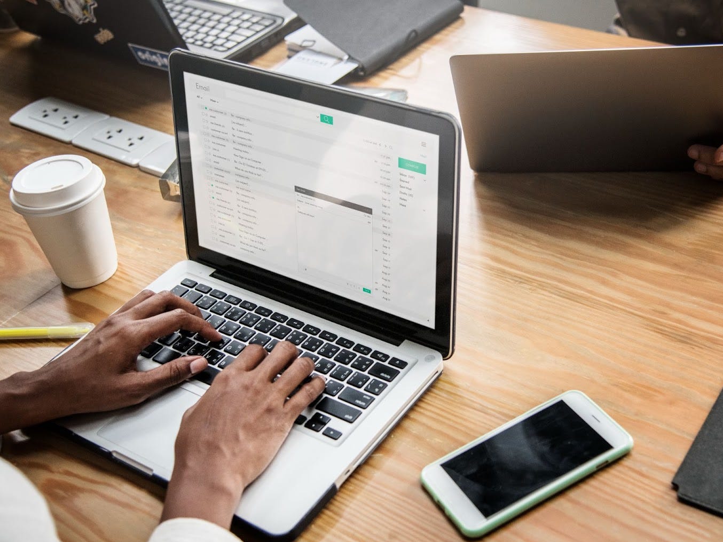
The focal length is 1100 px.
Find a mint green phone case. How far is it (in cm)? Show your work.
Pixel: (539, 492)
Opposite edges: (443, 511), (630, 436)
Size in pixels = √((630 - 443)² + (511 - 436)²) = 201 px
Real size ≈ 14.2 cm
Distance from the camera = focal length × real size / size in pixels = 1100 × 14.2 / 201 = 77.7 cm
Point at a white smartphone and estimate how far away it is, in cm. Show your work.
Pixel: (525, 463)
Opposite edges: (438, 502), (613, 420)
Size in pixels = √((613 - 438)² + (502 - 420)²) = 193 px
Real size ≈ 14.1 cm
Distance from the camera = focal length × real size / size in pixels = 1100 × 14.1 / 193 = 80.4 cm
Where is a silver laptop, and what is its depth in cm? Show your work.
Pixel: (301, 270)
Opposite edges: (264, 533), (329, 89)
Size in pixels = √((329 - 264)² + (533 - 89)²) = 449 px
Real size ≈ 34.9 cm
Distance from the camera = focal length × real size / size in pixels = 1100 × 34.9 / 449 = 85.5 cm
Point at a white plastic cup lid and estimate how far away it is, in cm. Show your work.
Pixel: (55, 183)
Opposite edges: (10, 196), (102, 172)
Size in pixels = √((102 - 10)² + (196 - 172)²) = 95 px
Real size ≈ 7.9 cm
Distance from the camera = focal length × real size / size in pixels = 1100 × 7.9 / 95 = 91.5 cm
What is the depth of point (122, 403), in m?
0.834
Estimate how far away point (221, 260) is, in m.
0.946
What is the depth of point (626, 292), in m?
0.944
